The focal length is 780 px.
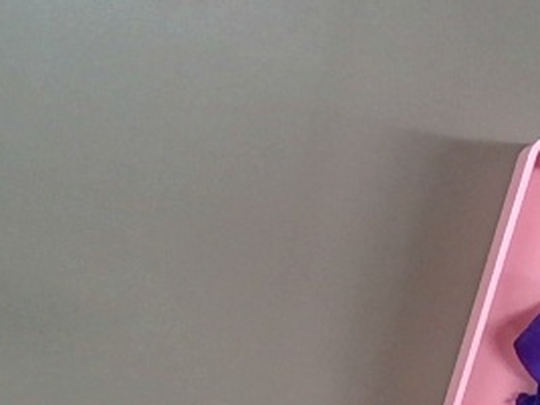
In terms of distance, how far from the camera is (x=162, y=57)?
559 millimetres

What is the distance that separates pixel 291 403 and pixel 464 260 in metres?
0.168

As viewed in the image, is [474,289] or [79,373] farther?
[79,373]

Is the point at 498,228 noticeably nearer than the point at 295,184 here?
Yes

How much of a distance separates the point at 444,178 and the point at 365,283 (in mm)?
93

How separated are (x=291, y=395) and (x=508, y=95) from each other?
0.876 feet

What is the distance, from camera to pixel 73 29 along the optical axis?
567 mm

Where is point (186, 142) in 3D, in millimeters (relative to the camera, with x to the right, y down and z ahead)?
(-55, -40, 563)

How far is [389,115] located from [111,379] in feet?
0.925

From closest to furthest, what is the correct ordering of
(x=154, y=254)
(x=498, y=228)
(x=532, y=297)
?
(x=498, y=228) → (x=532, y=297) → (x=154, y=254)

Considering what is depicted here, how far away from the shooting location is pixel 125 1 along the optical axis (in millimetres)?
559

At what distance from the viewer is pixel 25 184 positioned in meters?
0.586

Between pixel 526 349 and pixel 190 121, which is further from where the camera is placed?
pixel 190 121

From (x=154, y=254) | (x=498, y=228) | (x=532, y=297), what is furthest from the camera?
(x=154, y=254)

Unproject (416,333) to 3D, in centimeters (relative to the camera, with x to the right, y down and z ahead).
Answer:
(10.6, 9.5, 55.5)

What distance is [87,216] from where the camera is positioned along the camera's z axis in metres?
0.581

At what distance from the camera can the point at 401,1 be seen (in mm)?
529

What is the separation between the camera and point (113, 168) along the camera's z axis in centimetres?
57.3

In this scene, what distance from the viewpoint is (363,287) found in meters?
0.556

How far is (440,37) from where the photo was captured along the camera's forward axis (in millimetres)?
527

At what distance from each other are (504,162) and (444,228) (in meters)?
0.063

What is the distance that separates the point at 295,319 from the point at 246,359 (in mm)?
48

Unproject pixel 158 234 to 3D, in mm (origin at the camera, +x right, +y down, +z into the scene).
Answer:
(-77, 24, 574)
